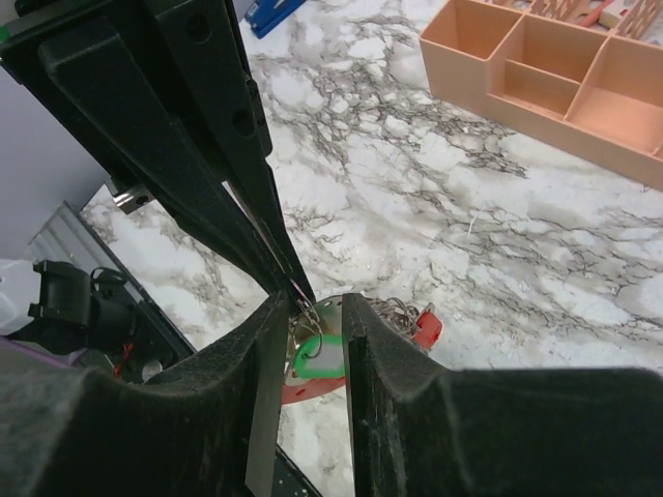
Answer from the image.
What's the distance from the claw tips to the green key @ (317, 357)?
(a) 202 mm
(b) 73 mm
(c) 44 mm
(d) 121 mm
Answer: (c)
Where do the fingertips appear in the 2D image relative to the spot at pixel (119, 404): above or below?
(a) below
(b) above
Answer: (b)
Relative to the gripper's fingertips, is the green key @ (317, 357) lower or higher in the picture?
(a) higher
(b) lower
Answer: (b)
